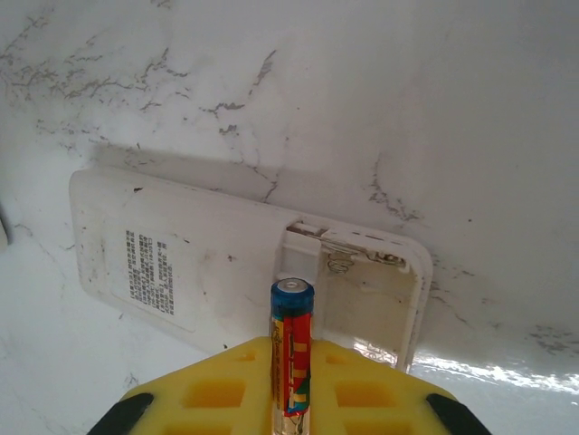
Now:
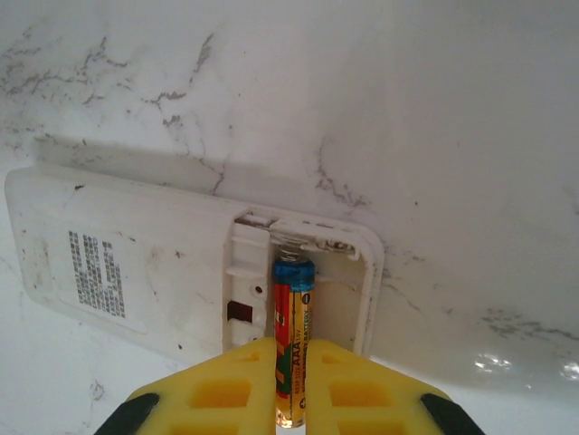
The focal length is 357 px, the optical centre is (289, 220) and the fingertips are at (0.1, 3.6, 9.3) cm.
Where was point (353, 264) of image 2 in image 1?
[402, 276]
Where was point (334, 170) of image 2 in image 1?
[388, 185]
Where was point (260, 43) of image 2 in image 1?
[322, 61]
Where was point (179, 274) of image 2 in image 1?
[230, 276]
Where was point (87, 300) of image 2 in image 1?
[138, 296]
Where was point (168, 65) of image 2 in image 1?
[228, 77]
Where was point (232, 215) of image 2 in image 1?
[283, 222]
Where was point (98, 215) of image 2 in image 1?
[155, 216]
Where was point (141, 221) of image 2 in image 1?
[195, 224]
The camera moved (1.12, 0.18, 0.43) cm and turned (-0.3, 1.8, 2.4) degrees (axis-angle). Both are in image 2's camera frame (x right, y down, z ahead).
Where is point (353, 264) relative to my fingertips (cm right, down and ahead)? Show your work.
In image 1: (402, 276)
Lens distortion: small
With the camera's turn undone = (402, 276) rotated by (0.3, -1.8, -2.4) degrees = (392, 269)
Shift in x = 392 - 353 = 39 px
Pixels from centre = 392 - 289 = 103 px
Depth = (focal length × move right - pixels from centre × move ahead) / shift = (357 × 1.12 - 103 × 0.43) / 39 = (399.84 - 44.29) / 39 = 355.55 / 39 = 9.1 cm
Right of the camera = (x - centre x) × depth / focal length = (353 - 289) × 9.1 / 357 = 1.6 cm
Down from the camera = (y - centre y) × depth / focal length = (264 - 220) × 9.1 / 357 = 1.1 cm
Offset = (right, down, depth) - fingertips = (1.6, 1.1, 9.1) - (0.1, 3.6, 9.3) = (1.5, -2.5, -0.2) cm
If I closed now, would that point be between the fingertips? no
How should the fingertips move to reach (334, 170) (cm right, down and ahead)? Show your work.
In image 1: (388, 185)
Lens distortion: small
With the camera's turn undone = (388, 185) rotated by (0.3, -1.8, -2.4) degrees = (375, 180)
Shift in x = 375 - 334 = 41 px
Pixels from centre = 375 - 289 = 86 px
Depth = (focal length × move right - pixels from centre × move ahead) / shift = (357 × 1.12 - 86 × 0.43) / 41 = (399.84 - 36.98) / 41 = 362.86 / 41 = 8.9 cm
Right of the camera = (x - centre x) × depth / focal length = (334 - 289) × 8.9 / 357 = 1.1 cm
Down from the camera = (y - centre y) × depth / focal length = (170 - 220) × 8.9 / 357 = -1.2 cm
Offset = (right, down, depth) - fingertips = (1.1, -1.2, 8.9) - (0.1, 3.6, 9.3) = (1.0, -4.8, -0.4) cm
If I closed now, would that point be between the fingertips? no
